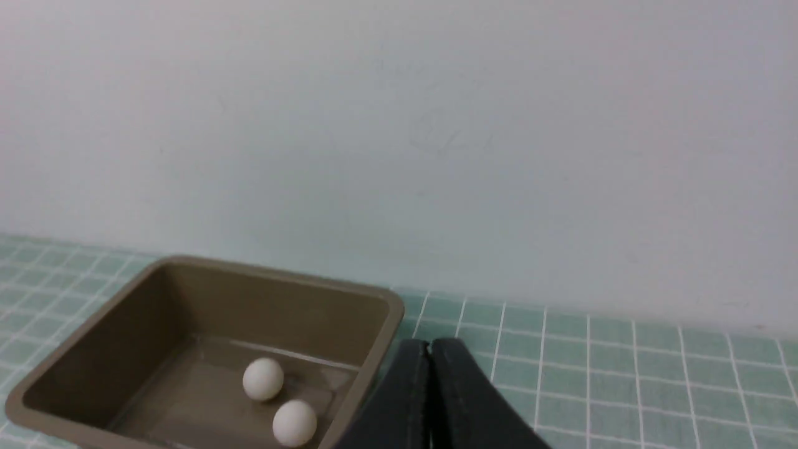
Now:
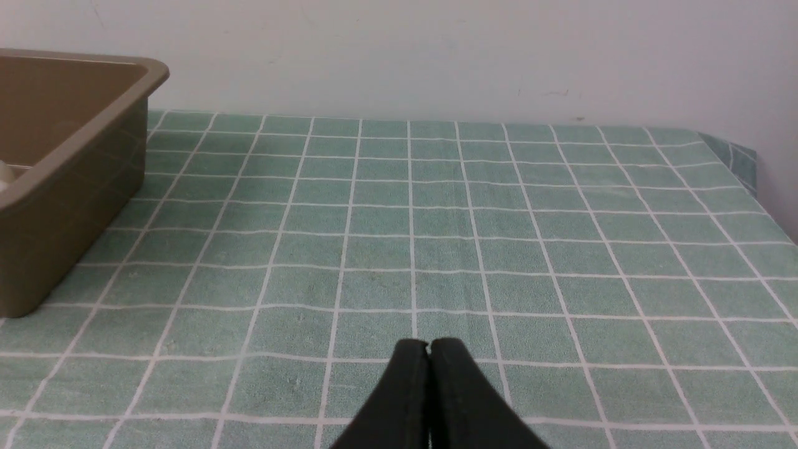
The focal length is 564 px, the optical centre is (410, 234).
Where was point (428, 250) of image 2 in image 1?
out of view
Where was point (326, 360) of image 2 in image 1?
out of view
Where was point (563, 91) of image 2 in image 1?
[743, 307]
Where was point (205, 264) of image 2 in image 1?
out of view
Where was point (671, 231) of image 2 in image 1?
out of view
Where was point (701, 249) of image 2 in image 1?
out of view
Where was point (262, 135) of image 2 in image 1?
[463, 325]
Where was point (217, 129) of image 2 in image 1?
[427, 315]
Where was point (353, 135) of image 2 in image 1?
[538, 332]
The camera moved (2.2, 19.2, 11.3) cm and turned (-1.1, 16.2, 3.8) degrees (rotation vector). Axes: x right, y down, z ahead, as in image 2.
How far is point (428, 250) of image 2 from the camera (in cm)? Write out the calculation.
In image 1: out of view, so can't triangulate
Estimated depth ~ 40.9 cm
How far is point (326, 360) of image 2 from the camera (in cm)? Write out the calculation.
In image 1: out of view, so can't triangulate
Estimated depth ~ 32.2 cm
